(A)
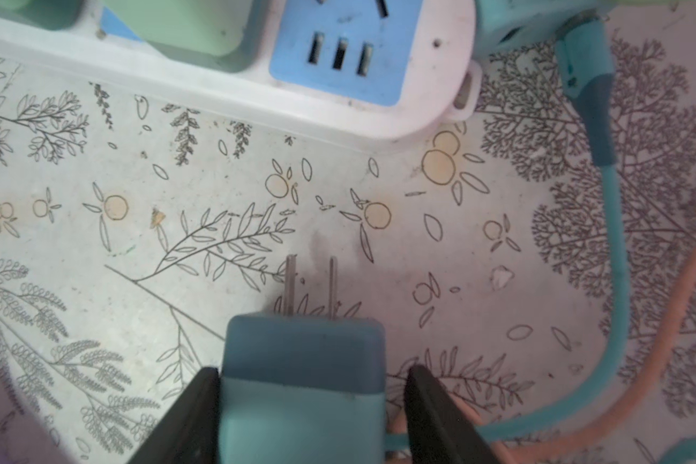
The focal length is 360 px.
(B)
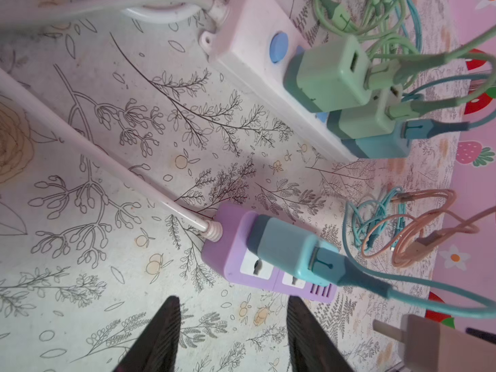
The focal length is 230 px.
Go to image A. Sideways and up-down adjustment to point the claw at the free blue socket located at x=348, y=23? right: 0.8cm / up: 8.1cm
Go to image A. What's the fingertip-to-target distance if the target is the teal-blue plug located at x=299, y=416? 1.2cm
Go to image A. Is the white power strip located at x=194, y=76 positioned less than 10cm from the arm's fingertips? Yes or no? yes
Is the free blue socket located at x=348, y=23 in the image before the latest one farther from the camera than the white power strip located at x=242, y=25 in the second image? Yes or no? no
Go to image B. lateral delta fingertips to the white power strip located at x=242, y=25 right: 0.4cm
